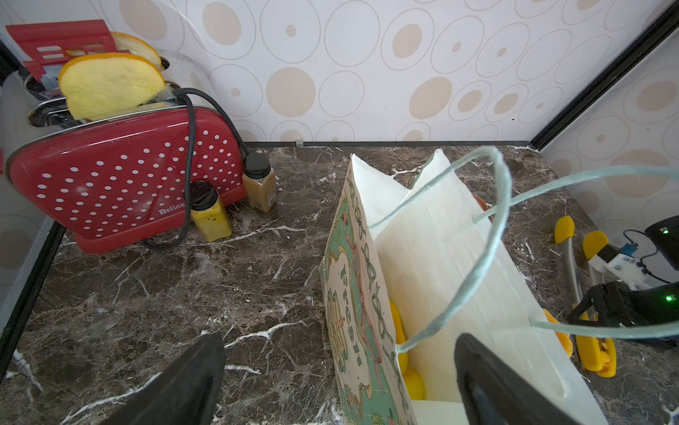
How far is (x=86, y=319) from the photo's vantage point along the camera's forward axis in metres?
0.334

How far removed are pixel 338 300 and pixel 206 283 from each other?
9.45 inches

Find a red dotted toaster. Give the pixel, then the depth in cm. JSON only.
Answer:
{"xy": [121, 176], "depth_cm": 30.1}

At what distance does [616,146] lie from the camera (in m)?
0.590

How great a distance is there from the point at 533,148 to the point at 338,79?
626 mm

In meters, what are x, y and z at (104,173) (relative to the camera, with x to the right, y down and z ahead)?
(-0.282, -0.045, 0.288)

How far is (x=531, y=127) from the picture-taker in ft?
2.345

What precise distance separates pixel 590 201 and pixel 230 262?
0.913 m

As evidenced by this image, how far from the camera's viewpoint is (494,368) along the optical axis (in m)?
0.075

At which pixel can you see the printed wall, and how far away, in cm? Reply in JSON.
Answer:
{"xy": [353, 295], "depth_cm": 21.2}

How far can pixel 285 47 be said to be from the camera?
435 mm

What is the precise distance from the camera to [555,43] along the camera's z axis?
1.686 feet

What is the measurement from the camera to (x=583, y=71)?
1.911 ft

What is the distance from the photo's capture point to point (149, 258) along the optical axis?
38.9 centimetres

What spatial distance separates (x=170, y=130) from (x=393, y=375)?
0.344 meters

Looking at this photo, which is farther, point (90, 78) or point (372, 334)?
point (90, 78)

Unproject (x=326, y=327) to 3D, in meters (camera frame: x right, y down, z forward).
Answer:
(-0.017, 0.171, 0.378)

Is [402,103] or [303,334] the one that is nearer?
[303,334]

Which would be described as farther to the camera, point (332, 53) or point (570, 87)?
point (570, 87)
